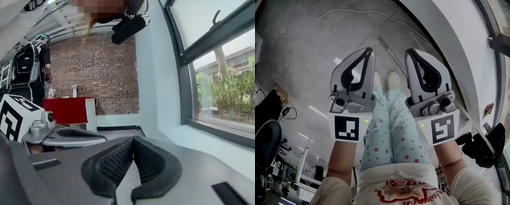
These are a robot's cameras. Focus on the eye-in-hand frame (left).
The range from the camera to the brick wall @ (97, 76) is 1.78 meters.
distance from the spot at pixel (165, 98) to the brick wall @ (97, 76) is roughly 1.59 meters
The camera's distance to the spot at pixel (152, 78) comes out to 0.80 meters.
